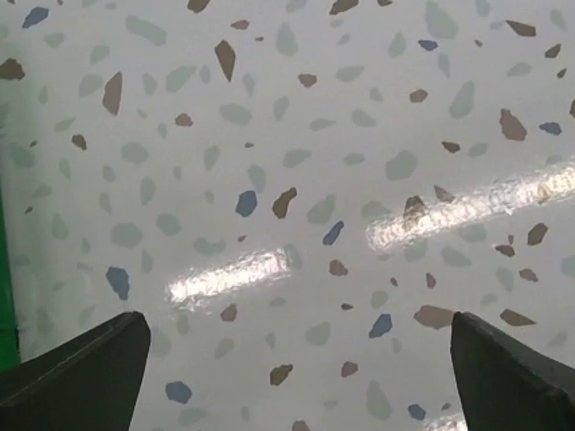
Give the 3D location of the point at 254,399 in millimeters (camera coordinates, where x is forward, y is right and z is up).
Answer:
(289, -18, -102)

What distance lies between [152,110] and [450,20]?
187 mm

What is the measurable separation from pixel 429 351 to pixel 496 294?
48 millimetres

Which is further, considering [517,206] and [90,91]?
[90,91]

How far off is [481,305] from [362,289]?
65mm

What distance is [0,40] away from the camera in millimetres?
358

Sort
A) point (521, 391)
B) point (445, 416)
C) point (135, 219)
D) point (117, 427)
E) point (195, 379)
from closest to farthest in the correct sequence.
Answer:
point (521, 391) → point (117, 427) → point (445, 416) → point (195, 379) → point (135, 219)

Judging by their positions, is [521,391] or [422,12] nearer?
[521,391]

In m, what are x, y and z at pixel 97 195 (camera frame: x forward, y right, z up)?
(0.327, -0.115, 0.012)

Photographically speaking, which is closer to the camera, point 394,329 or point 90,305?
point 394,329

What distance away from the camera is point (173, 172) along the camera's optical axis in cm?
32.0

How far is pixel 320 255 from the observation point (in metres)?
0.296

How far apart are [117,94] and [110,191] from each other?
0.201 feet

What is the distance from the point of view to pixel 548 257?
273 millimetres

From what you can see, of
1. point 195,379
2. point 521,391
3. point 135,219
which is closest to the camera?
point 521,391

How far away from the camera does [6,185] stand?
33.9cm

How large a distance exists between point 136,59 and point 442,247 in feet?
0.721

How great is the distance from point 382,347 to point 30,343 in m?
0.208

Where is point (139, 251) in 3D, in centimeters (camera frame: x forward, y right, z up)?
(31.6, -8.7, -2.2)

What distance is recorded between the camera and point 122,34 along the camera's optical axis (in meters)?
0.342

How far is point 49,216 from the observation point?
1.084ft

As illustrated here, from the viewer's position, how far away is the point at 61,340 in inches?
12.43

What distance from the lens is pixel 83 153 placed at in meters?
0.333
